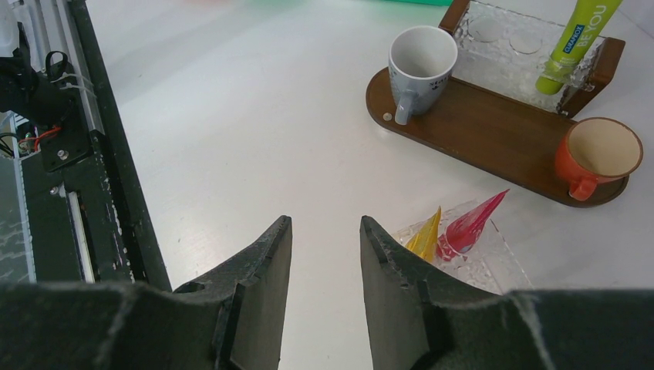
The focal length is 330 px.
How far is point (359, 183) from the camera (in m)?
0.416
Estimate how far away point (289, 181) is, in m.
0.429
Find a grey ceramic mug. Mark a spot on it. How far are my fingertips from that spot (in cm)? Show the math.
Where the fingertips would meet: pixel (326, 222), depth ≈ 14.9 cm
Grey ceramic mug: pixel (423, 53), depth ≈ 36.4 cm
Ahead = object depth - fingertip depth = 36.4 - 14.9 = 21.5 cm
Right of the fingertips ≈ 10.5 cm
Down from the fingertips ≈ -16.1 cm
Total distance = sqrt(ahead^2 + right^2 + down^2) = sqrt(21.5^2 + 10.5^2 + (-16.1)^2) = 28.8 cm
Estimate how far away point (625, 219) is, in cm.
36.4
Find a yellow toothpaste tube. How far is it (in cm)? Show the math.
Pixel: (559, 67)
Edges: (563, 33), (587, 50)
Apparent size = sqrt((587 - 563)^2 + (50 - 33)^2) = 29 px
Real size ≈ 3.1 cm
Distance = focal length * real size / apparent size = 330 * 3.1 / 29 = 35.3 cm
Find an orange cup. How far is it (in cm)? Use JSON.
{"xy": [600, 146], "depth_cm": 32.6}
